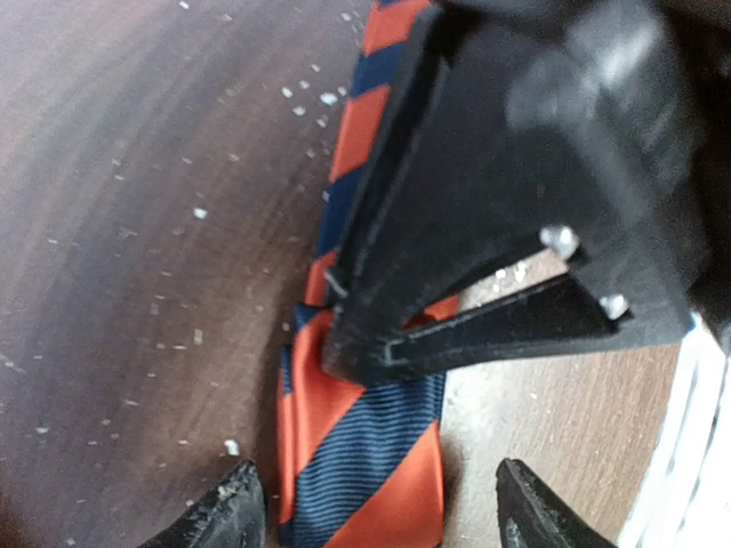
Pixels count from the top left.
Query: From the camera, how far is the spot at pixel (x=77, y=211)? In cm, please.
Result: approximately 10 centimetres
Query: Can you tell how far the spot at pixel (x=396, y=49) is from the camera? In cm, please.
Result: approximately 13 centimetres
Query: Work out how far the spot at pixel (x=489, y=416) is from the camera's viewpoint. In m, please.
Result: approximately 0.12 metres
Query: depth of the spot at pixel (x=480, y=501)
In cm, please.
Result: approximately 11 centimetres
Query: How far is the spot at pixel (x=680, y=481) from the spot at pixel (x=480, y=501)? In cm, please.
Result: approximately 11 centimetres
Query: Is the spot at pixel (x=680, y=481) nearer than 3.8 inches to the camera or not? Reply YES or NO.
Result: NO
